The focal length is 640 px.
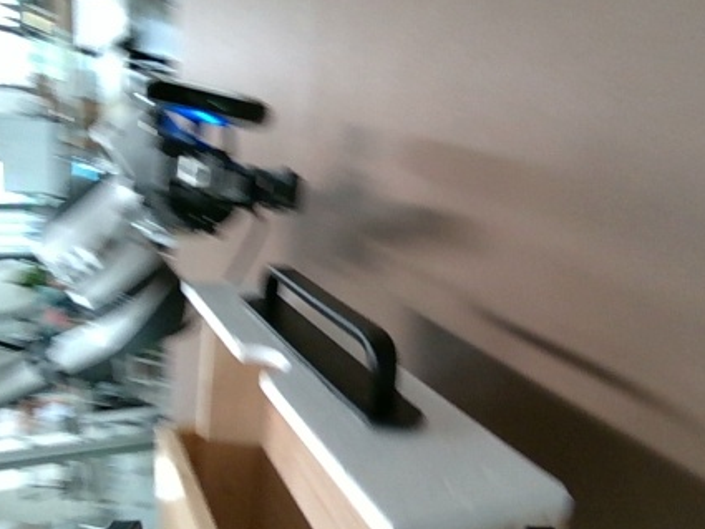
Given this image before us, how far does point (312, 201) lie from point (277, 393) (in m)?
0.451

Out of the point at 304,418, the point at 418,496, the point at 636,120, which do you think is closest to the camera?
the point at 418,496

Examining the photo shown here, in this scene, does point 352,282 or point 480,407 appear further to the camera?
point 352,282

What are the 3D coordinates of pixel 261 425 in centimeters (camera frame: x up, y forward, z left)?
(-14.0, 55.4, 7.9)

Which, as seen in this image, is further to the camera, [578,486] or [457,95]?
[457,95]

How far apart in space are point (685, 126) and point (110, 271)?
17.97 inches

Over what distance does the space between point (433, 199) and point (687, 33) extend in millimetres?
240

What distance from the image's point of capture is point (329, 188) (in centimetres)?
69.5

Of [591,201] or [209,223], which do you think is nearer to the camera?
[591,201]

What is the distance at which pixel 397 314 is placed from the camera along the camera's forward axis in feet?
1.906

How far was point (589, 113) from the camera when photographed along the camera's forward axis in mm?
374

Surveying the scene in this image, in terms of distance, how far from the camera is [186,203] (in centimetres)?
54.2

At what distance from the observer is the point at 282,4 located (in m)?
0.805

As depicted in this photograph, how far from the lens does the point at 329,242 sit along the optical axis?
2.296ft

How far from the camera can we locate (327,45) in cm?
69.4

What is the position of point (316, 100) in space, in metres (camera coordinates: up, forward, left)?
(0.180, 0.722, 0.040)

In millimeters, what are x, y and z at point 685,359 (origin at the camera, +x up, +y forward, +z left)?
(-47, 310, -166)

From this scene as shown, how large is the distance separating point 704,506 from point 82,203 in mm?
522

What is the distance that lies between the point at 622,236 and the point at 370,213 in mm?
302

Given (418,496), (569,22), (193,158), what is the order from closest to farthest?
1. (418,496)
2. (569,22)
3. (193,158)

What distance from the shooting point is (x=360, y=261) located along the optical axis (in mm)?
640

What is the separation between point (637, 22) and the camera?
1.125 feet

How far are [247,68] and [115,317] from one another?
19.17 inches
